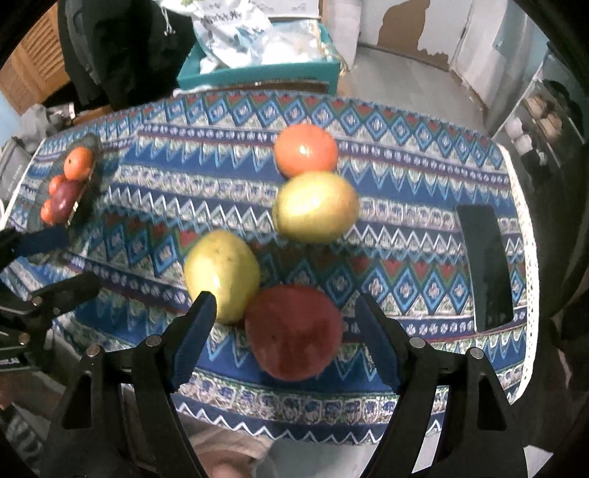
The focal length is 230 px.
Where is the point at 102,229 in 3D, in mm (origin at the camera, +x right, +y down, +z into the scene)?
(-219, -10, 209)

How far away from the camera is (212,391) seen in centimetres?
15.5

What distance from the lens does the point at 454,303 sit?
191mm

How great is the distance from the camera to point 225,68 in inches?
16.14

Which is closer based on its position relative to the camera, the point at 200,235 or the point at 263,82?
the point at 200,235

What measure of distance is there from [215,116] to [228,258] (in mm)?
223

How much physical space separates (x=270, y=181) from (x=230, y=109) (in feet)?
0.429

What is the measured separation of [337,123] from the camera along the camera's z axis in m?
0.259

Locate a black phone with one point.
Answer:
(484, 267)

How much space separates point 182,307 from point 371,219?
0.710 feet

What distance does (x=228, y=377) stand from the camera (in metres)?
0.166

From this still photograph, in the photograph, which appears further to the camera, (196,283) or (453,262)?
(453,262)

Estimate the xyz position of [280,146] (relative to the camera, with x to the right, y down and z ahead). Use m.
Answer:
(-0.004, -0.090, 0.211)

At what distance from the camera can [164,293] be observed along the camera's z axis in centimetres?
20.3

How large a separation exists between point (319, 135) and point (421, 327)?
0.219 meters

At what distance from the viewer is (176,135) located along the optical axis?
0.262 m

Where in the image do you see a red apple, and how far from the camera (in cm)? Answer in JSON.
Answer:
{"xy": [295, 331], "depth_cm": 12.8}

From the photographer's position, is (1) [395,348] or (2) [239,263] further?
(2) [239,263]

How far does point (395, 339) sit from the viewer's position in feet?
0.235
